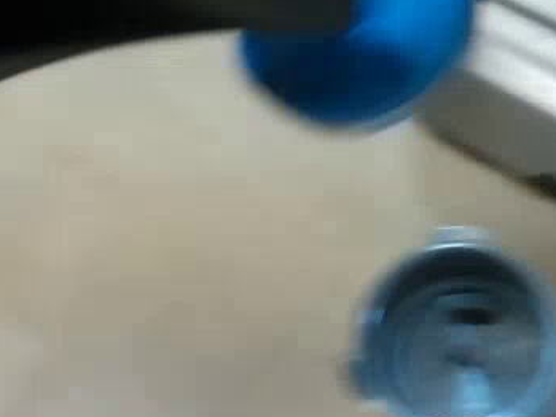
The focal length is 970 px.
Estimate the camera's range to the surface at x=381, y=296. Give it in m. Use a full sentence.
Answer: The surface at x=381, y=296 appears at a camera distance of 0.285 metres.
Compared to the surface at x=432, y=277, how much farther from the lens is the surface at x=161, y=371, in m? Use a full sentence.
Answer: Seen from the camera, the surface at x=161, y=371 lies further off than the surface at x=432, y=277 by about 0.083 metres.
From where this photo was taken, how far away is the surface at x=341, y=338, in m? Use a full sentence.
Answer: Measured from the camera, the surface at x=341, y=338 is 0.357 metres away.
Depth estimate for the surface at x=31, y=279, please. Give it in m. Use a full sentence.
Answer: The depth at the surface at x=31, y=279 is 0.419 metres.
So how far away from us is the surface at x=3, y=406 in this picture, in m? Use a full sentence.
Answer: Measured from the camera, the surface at x=3, y=406 is 0.385 metres away.
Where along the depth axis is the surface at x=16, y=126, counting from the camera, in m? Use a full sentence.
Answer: The depth at the surface at x=16, y=126 is 0.478 metres.
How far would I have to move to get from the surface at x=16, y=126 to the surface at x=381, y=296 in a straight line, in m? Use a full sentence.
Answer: The 3D distance between the surface at x=16, y=126 and the surface at x=381, y=296 comes to 0.255 metres.
